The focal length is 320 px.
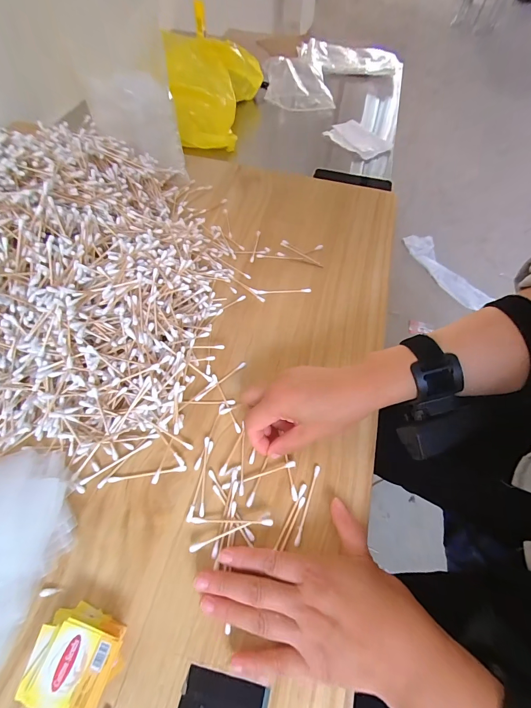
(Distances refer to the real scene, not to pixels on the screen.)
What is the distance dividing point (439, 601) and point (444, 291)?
1.091m

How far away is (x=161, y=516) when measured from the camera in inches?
11.28

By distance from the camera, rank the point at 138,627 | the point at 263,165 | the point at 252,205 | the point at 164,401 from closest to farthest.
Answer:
the point at 138,627, the point at 164,401, the point at 252,205, the point at 263,165

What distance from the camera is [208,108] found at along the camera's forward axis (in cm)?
74.8

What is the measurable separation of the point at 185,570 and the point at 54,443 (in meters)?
0.177

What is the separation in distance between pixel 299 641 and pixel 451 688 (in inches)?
3.71

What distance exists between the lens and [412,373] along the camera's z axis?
0.255 meters

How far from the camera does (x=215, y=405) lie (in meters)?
0.343

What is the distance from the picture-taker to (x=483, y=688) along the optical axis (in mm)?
177

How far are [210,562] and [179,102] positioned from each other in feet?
2.864

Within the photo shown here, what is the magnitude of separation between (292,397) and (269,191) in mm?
437

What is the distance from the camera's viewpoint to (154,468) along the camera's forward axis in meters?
0.306

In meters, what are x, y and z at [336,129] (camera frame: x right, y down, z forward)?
(0.185, -0.580, 0.823)

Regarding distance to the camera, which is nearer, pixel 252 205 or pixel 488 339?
pixel 488 339

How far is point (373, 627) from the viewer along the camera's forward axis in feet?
0.683

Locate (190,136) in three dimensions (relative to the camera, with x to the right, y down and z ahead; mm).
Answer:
(-167, -484, 707)

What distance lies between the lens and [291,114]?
2.824 ft

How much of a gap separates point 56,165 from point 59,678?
0.457m

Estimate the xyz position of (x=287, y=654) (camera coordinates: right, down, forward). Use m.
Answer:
(0.016, 0.213, 0.226)

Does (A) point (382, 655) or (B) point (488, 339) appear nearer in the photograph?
(A) point (382, 655)

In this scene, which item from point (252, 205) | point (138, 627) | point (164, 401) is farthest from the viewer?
point (252, 205)

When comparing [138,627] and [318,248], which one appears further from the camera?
[318,248]

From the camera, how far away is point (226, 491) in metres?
0.297
